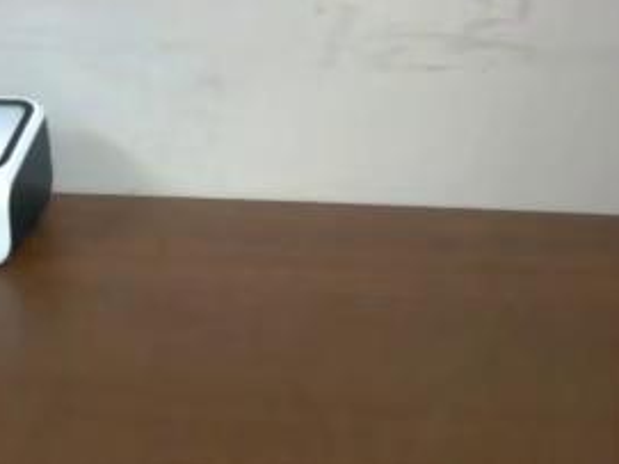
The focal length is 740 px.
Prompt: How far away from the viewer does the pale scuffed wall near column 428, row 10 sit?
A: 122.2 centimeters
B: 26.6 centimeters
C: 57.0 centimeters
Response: C

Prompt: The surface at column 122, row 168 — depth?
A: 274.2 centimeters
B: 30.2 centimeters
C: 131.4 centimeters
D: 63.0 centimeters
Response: D

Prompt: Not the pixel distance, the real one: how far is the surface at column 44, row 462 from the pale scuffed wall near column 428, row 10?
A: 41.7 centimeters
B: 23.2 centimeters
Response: A

